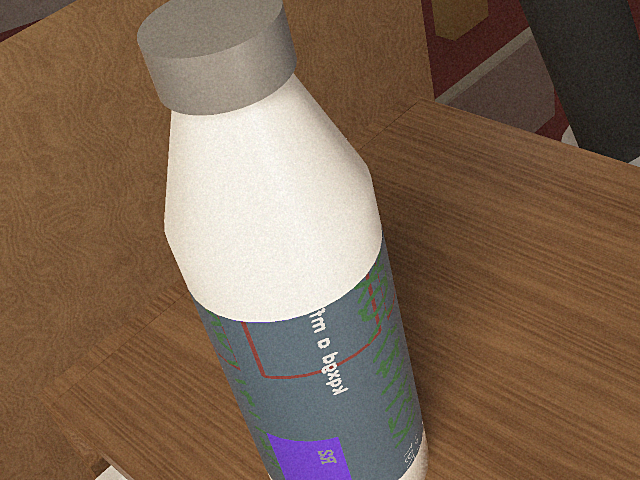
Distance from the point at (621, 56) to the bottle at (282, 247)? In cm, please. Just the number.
43.1

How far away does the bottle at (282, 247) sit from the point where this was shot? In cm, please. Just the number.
18.5

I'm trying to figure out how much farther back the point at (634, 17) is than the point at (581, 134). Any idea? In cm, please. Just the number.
162.0

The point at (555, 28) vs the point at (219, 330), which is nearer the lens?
point at (219, 330)

